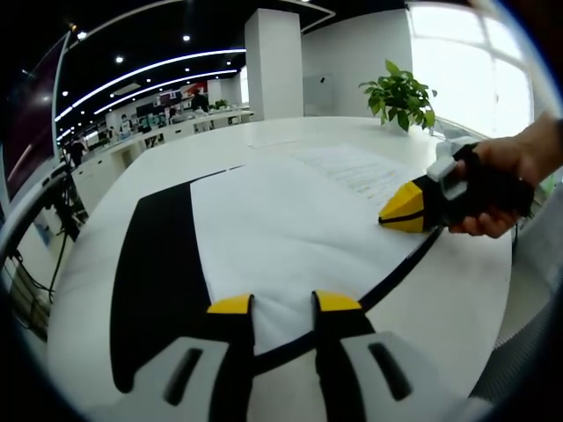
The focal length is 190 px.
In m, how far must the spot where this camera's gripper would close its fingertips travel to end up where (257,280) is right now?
0.03

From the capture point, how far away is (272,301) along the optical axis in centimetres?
12.0

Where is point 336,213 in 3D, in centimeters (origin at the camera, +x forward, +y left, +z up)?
(19.5, -5.7, -0.2)

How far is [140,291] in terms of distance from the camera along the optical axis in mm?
121

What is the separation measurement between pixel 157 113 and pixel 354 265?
591.7 centimetres

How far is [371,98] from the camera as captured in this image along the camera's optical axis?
2.400 feet

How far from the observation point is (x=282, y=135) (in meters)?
0.58

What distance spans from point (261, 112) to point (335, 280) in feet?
9.53

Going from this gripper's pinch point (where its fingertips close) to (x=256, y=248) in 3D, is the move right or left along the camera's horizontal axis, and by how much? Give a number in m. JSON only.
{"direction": "left", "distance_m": 0.028}

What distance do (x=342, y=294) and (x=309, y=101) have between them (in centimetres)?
386.3

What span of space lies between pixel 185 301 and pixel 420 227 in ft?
0.74

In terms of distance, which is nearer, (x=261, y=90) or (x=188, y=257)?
(x=188, y=257)

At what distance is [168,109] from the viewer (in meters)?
3.24

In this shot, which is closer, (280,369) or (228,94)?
(280,369)

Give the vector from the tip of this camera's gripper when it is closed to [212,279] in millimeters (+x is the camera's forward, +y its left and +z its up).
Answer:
(22, 62, 3)

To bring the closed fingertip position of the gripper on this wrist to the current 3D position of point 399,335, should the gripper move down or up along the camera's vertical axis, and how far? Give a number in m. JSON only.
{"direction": "down", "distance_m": 0.027}

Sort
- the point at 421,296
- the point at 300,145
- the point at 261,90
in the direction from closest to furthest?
1. the point at 421,296
2. the point at 300,145
3. the point at 261,90

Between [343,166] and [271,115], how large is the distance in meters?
2.71

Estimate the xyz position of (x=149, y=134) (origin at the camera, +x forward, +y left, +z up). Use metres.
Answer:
(1.776, 1.717, 0.980)

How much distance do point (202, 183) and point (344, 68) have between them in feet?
10.70

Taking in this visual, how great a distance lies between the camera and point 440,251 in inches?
5.53

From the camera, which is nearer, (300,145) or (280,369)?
(280,369)

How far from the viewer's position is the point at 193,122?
1.90 meters

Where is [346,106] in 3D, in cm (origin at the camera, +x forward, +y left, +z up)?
(259.1, -103.8, 172.6)

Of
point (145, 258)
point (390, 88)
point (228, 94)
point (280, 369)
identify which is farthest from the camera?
point (228, 94)

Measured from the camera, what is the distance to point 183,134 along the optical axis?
6.074 ft

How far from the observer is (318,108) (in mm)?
3125
